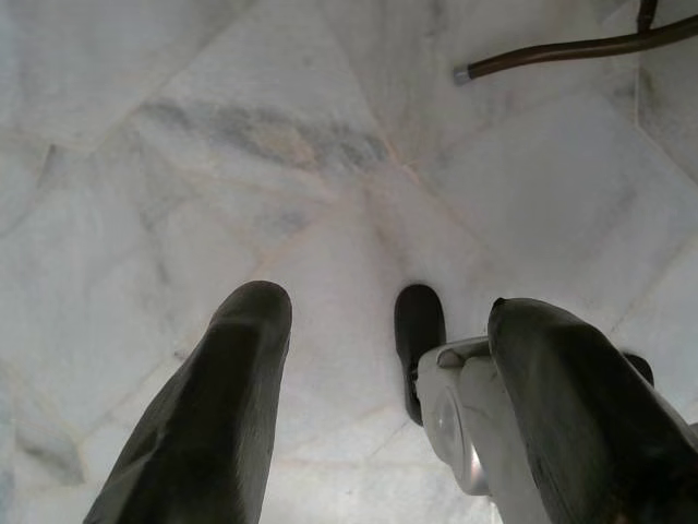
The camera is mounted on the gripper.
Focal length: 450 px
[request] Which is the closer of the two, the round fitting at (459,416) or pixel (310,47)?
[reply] Pretty sure it's the round fitting at (459,416).
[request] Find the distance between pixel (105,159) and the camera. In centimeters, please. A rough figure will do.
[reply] Its depth is about 69 centimeters.
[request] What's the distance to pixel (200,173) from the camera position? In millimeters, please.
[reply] The camera is 679 millimeters from pixel (200,173).
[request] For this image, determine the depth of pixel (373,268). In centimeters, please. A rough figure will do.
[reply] Approximately 66 centimeters.
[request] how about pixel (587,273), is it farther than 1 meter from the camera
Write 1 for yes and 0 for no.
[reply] 0
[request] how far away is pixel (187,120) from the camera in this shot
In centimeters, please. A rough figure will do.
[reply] 69 centimeters or so.
